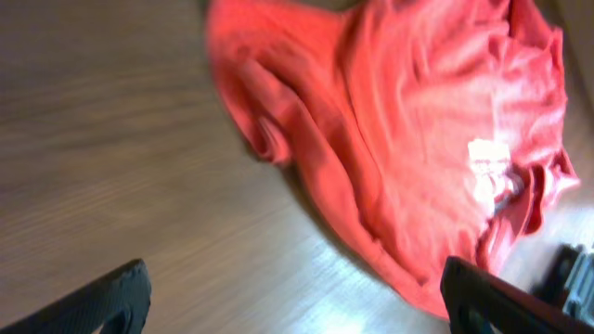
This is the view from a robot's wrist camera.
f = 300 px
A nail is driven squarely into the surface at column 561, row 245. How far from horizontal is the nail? 90°
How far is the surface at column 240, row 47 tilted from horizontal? 1°
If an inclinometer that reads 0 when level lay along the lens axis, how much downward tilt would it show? 59°
